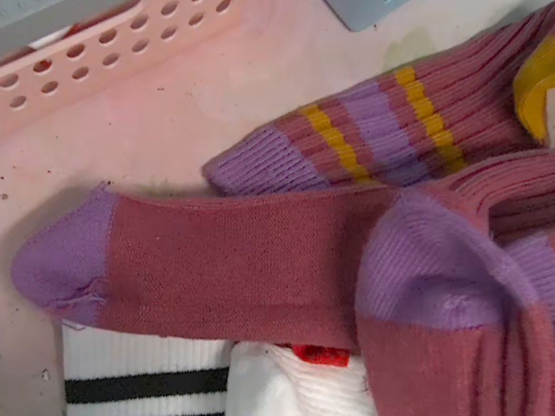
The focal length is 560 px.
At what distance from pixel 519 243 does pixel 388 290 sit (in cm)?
5.0

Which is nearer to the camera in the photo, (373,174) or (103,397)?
(103,397)

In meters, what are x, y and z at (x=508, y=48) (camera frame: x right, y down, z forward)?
(0.111, -0.071, 0.297)

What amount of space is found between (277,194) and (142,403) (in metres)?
0.099

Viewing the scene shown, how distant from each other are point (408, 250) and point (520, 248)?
0.042 metres

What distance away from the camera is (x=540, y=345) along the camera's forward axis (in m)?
0.166

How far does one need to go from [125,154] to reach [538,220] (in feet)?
0.589

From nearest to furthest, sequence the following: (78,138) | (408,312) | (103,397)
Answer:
(408,312)
(103,397)
(78,138)

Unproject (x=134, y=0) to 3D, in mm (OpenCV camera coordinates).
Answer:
(-58, -76, 228)

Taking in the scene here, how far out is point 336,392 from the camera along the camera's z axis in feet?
0.738

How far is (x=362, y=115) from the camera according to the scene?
0.920 ft

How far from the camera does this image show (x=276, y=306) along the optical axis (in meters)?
0.221

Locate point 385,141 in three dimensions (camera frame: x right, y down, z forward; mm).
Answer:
(49, -27, 277)

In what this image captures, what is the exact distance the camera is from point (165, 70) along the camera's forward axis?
0.911 ft

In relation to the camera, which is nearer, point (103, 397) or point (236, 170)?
point (103, 397)

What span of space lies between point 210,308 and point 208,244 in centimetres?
2.4

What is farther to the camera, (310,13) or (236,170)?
(310,13)

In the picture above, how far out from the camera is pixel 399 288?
18.6 centimetres

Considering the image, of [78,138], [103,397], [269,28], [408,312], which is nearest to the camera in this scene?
[408,312]

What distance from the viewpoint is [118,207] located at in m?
0.218

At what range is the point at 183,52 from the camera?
28.1 centimetres

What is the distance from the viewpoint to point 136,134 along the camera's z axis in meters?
0.264

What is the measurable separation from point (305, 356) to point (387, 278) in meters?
0.056
